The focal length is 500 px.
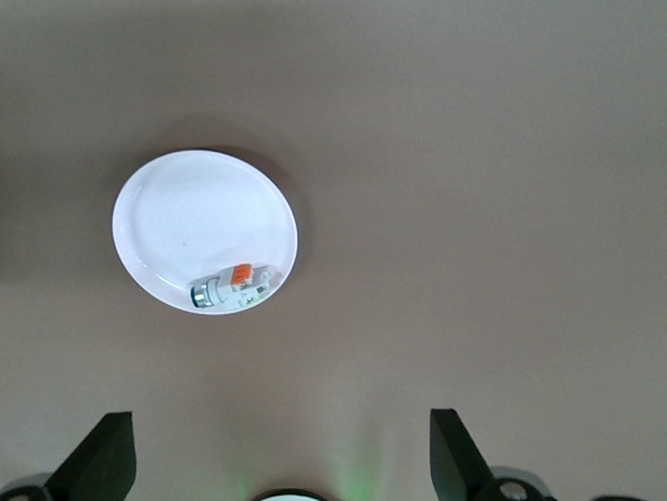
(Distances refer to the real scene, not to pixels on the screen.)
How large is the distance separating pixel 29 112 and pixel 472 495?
19.53 inches

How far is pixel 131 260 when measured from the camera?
511 mm

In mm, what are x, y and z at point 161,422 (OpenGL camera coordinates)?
(-223, -223, -646)

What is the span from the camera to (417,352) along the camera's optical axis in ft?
1.953

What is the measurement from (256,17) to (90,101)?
0.172 metres

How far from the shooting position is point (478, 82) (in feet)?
1.468

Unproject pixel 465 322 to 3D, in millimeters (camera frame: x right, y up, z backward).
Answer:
(148, -81, -575)

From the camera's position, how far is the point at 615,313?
0.573 m

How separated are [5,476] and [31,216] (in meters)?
0.432

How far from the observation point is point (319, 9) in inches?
16.36

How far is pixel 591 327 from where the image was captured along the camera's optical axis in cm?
58.2

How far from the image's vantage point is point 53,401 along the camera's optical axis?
0.627 meters

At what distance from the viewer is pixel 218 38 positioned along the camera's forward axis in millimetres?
424

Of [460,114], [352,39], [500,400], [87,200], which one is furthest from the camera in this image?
[500,400]

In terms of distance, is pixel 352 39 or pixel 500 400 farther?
pixel 500 400

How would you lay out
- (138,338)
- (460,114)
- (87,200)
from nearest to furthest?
(460,114) < (87,200) < (138,338)

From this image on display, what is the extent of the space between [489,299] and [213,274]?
0.994 feet

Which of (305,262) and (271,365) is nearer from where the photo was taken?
(305,262)

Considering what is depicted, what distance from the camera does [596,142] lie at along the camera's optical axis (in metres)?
0.476

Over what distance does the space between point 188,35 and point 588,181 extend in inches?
15.68

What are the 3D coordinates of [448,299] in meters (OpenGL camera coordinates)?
(0.126, -0.053, -0.560)

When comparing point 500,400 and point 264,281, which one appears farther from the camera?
point 500,400

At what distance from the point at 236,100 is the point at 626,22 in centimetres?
34.2
